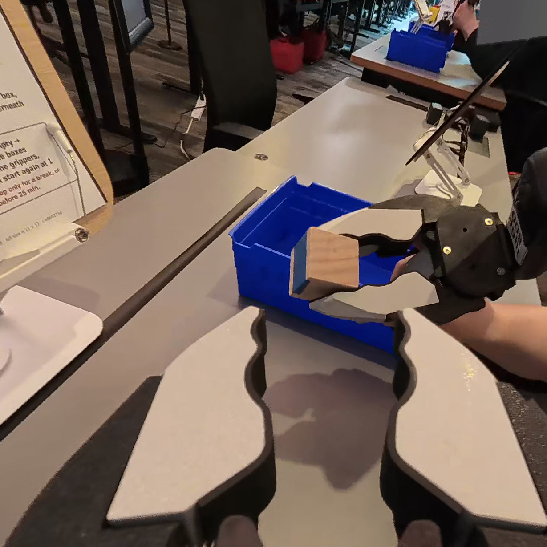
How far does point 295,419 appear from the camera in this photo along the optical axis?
379 millimetres

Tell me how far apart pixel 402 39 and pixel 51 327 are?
1964 mm

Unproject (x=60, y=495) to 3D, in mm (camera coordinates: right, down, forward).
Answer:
(-37, 40, 65)

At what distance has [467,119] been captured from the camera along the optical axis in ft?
5.05

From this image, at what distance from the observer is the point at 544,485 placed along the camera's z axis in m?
0.05

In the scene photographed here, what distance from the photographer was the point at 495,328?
358mm

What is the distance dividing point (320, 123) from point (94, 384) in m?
1.12

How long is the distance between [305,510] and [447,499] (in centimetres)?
31.0

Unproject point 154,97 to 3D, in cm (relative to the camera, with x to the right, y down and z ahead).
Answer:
(-85.4, -132.0, 331.0)

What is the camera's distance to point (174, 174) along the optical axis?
788 millimetres

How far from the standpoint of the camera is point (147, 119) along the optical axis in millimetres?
2951

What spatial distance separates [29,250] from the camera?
1.119 ft

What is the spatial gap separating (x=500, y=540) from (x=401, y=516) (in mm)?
22

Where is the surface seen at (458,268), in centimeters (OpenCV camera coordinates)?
(13.6, -0.3, 24.4)

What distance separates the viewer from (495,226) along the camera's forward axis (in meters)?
0.25

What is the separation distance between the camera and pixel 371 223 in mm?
268
